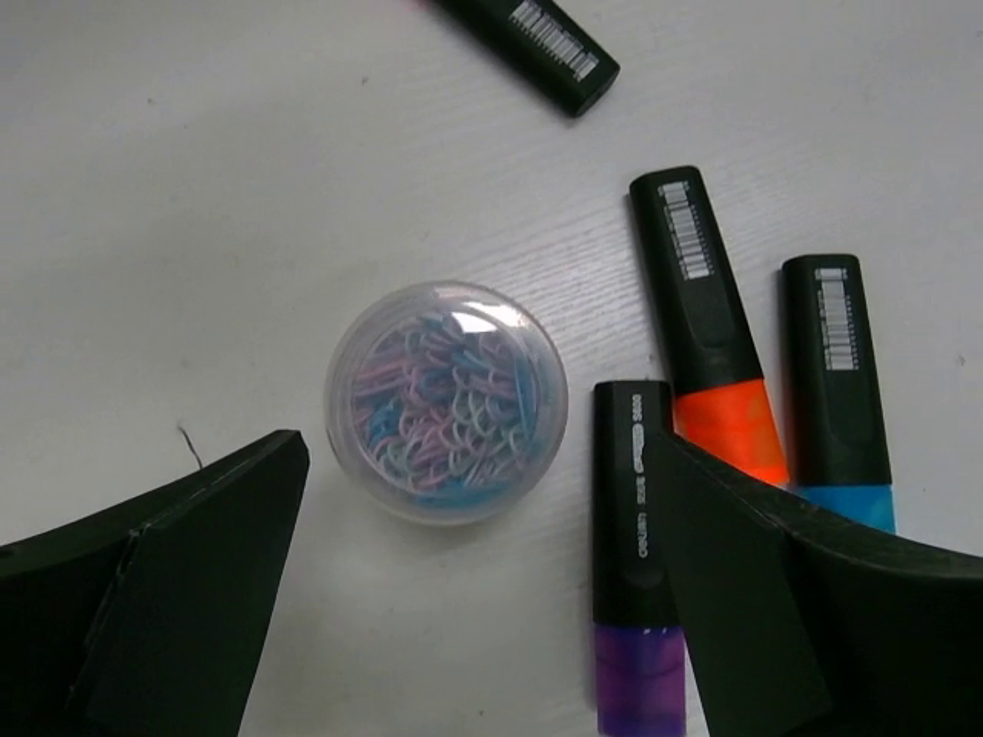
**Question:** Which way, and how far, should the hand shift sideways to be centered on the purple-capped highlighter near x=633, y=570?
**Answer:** right 4.6 cm

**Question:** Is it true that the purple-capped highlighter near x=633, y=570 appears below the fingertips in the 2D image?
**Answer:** yes

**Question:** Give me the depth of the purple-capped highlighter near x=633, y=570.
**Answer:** 17.5 cm

